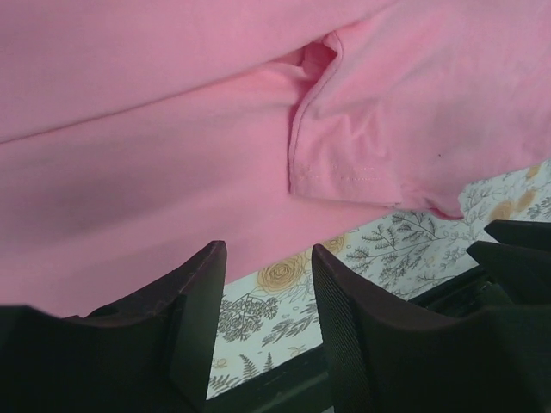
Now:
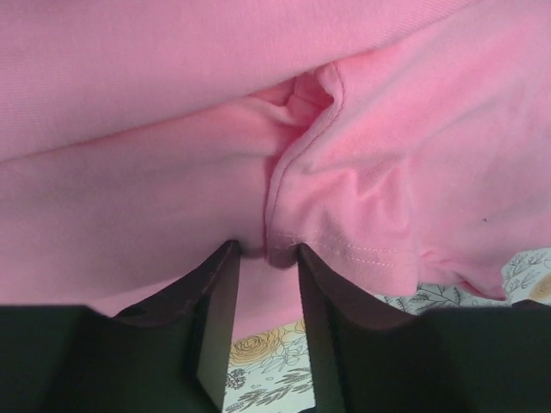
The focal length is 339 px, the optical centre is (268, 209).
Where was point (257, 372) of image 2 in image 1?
[286, 301]
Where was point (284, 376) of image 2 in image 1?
[307, 306]
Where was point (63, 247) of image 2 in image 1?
[157, 180]
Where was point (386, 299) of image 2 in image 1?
[378, 229]
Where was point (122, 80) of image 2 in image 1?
[205, 54]
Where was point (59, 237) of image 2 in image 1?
[155, 173]
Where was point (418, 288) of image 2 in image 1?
[402, 217]
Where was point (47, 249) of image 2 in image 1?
[146, 182]
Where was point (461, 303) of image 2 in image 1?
[435, 233]
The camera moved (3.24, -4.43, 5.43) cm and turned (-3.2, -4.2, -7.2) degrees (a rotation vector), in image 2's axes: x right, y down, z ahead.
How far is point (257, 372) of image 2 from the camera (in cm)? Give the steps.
Match in image 1: (286, 301)
Lens distortion: small
With the camera's turn undone = (286, 301) rotated by (3.2, 4.2, 7.2) degrees = (300, 284)
Parallax in y = 284 - 372 = -88 px
Pixels from centre = 284 - 209 = 75 px
Depth = (focal length × move down - pixels from centre × move ahead) / parallax = (339 × (-4.43) - 75 × 5.43) / (-88) = (-1501.77 - 407.25) / (-88) = -1909.02 / (-88) = 21.7 cm
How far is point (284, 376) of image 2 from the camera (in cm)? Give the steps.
Match in image 1: (307, 306)
Lens distortion: small
With the camera's turn undone = (307, 306) rotated by (3.2, 4.2, 7.2) degrees = (320, 292)
Parallax in y = 292 - 376 = -84 px
Pixels from centre = 292 - 209 = 83 px
Depth = (focal length × move down - pixels from centre × move ahead) / parallax = (339 × (-4.43) - 83 × 5.43) / (-84) = (-1501.77 - 450.69) / (-84) = -1952.46 / (-84) = 23.2 cm
